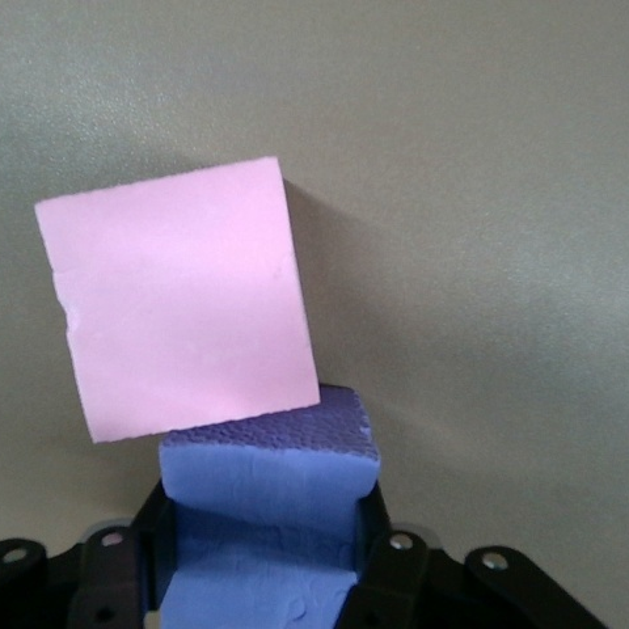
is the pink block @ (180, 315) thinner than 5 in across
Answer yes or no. Yes.
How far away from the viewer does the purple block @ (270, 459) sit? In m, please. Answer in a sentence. Measured from the camera, the purple block @ (270, 459) is 0.132 m away.
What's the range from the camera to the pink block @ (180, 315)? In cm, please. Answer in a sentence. From the lens, the pink block @ (180, 315) is about 12.4 cm away.
